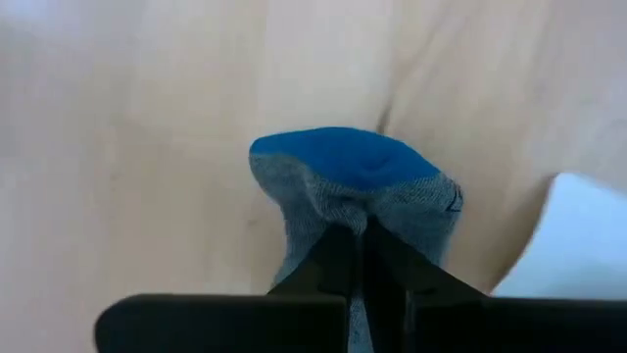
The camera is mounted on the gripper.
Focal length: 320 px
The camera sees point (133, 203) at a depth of 0.121 metres.
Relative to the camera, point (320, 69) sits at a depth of 0.106 metres.
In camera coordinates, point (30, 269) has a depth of 0.131 metres.
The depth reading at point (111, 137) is 0.120 metres.
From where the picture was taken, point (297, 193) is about 0.105 metres away.
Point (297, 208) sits 0.106 metres from the camera.
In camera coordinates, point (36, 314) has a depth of 0.132 metres.
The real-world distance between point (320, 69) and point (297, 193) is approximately 0.042 metres.
